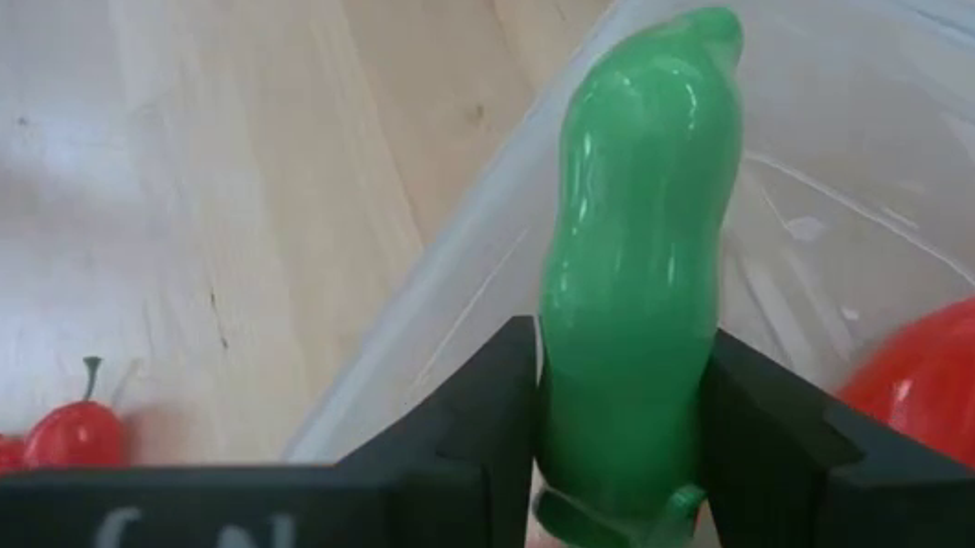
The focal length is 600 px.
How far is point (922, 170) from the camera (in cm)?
15.3
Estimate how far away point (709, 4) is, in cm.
17.8
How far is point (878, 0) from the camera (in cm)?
16.6
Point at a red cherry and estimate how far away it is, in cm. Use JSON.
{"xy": [78, 436], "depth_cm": 17.6}
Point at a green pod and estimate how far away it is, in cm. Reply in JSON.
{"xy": [653, 114], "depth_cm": 8.2}
